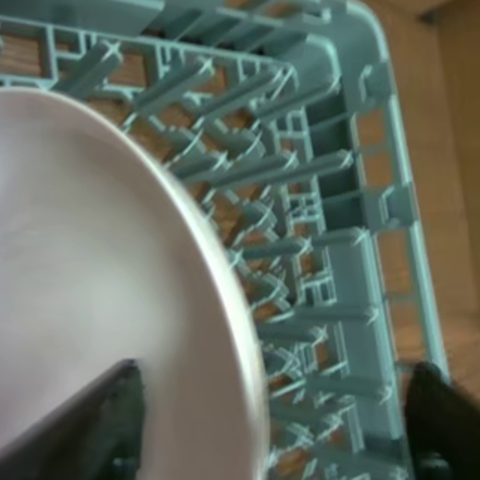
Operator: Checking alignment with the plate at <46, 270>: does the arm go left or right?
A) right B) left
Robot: B
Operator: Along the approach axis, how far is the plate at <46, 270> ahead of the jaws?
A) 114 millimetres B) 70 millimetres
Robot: B
